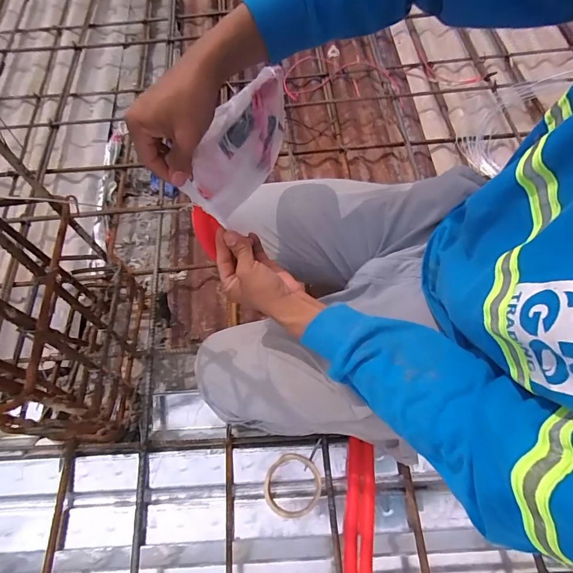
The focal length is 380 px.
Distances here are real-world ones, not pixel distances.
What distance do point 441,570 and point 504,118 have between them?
997mm

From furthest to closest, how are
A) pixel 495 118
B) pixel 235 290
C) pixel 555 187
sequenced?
pixel 495 118, pixel 235 290, pixel 555 187

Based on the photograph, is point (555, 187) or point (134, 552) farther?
point (134, 552)

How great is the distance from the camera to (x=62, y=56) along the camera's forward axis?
117.2 cm

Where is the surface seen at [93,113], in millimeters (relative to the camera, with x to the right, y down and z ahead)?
(-556, -497, 1086)

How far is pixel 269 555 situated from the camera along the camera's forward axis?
1.987ft

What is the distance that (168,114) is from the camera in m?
0.344

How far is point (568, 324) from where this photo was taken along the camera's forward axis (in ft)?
0.728

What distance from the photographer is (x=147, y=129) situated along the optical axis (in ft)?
1.162

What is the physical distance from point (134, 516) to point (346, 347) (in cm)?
47.0

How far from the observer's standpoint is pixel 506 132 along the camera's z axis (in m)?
0.935

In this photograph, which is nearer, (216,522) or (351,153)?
(216,522)

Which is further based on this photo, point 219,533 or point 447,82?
point 447,82

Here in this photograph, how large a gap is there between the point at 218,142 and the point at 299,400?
0.324 meters

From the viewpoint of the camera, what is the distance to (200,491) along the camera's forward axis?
0.612 metres

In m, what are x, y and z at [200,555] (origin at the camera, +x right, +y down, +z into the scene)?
(-0.136, 0.426, 0.599)

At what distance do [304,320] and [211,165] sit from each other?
0.655 ft

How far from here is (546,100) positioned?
3.115ft

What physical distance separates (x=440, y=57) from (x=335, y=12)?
2.947ft

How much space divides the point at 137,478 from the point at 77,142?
0.887 meters

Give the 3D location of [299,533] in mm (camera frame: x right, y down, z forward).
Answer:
(20, 382, 584)

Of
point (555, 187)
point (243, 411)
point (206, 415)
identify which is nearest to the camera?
point (555, 187)

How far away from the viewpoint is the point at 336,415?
18.89 inches
